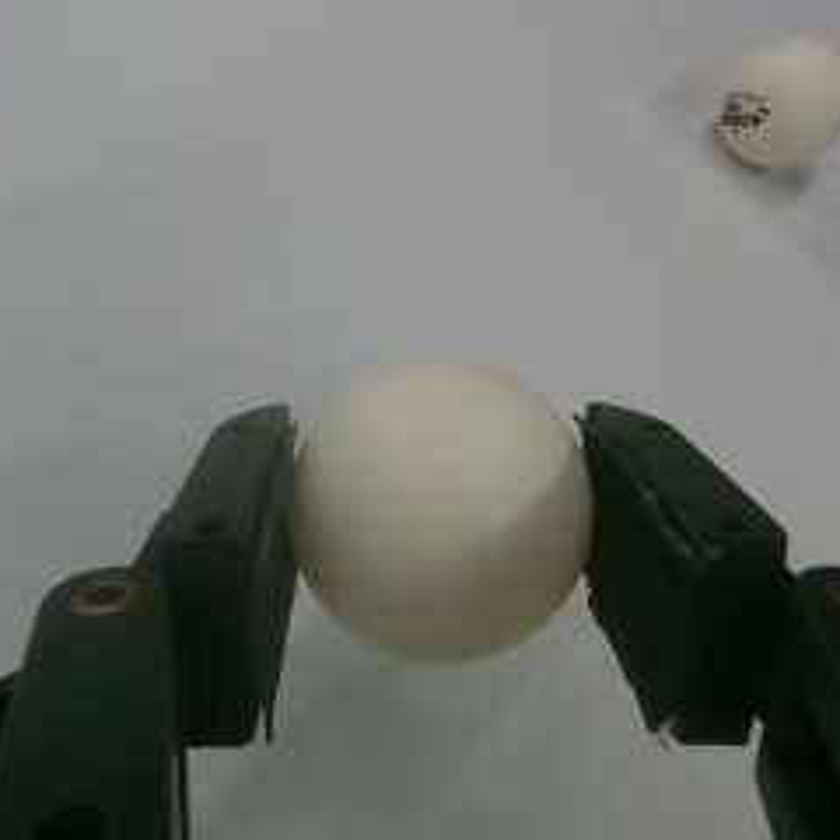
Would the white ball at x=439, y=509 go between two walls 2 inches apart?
yep
